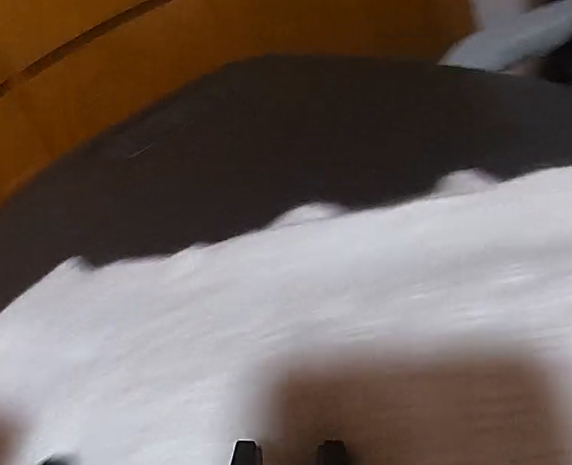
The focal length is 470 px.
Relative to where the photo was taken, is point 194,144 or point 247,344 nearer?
point 247,344

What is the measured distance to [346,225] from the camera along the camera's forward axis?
22.7 cm

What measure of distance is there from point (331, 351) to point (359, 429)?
0.107 ft

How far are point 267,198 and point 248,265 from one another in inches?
5.47

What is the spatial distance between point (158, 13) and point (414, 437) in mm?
882

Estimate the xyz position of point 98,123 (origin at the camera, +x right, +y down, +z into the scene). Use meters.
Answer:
(-0.339, -0.211, 0.813)

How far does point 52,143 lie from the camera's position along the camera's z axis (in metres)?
0.777

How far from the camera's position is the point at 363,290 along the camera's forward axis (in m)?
0.176

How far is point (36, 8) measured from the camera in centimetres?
68.4

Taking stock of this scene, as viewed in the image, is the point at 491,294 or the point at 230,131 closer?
the point at 491,294

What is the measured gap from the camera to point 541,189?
0.631 feet

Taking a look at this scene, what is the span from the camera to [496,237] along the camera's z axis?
0.178 m

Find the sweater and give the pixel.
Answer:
(530, 331)

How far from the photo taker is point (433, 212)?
211 millimetres

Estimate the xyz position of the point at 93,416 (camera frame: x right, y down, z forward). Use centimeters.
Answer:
(-7.7, 7.0, 16.7)

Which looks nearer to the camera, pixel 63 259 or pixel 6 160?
pixel 63 259

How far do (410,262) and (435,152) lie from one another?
17.1cm

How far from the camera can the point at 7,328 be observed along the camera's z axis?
0.808 feet
